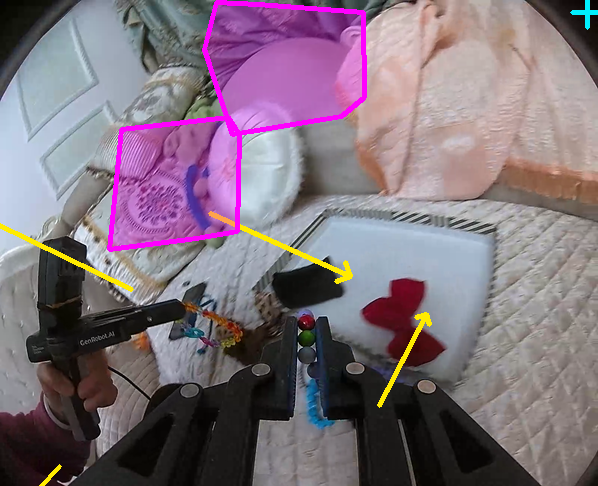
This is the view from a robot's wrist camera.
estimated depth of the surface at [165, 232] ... 66.0cm
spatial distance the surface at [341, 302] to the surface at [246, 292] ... 20.5cm
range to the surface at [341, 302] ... 31.9cm
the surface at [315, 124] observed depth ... 51.0cm
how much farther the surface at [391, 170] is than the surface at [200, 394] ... 36.6cm
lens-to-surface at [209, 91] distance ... 71.3cm
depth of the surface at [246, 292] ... 44.3cm
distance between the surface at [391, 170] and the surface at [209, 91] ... 84.0cm
